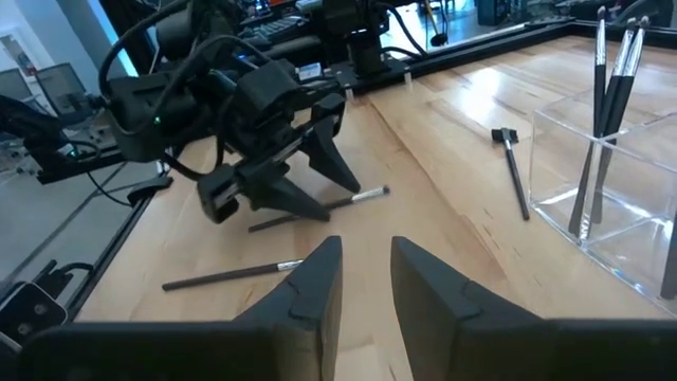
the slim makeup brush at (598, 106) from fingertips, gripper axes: 6.5 inches to the right / 1.2 inches up / 5.4 inches forward
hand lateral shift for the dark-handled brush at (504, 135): 6.5 inches to the right
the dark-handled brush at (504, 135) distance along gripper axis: 10.2 inches
